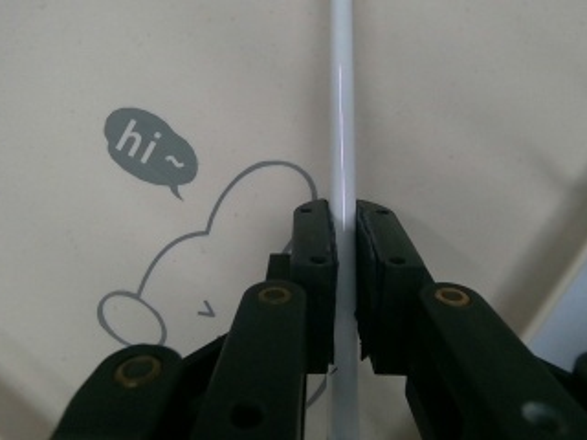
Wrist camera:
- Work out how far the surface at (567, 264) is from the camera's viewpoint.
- about 10.7cm
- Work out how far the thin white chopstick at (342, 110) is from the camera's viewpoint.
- about 11.2cm
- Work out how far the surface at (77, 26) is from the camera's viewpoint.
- about 12.4cm
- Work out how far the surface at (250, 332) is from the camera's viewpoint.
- about 6.4cm
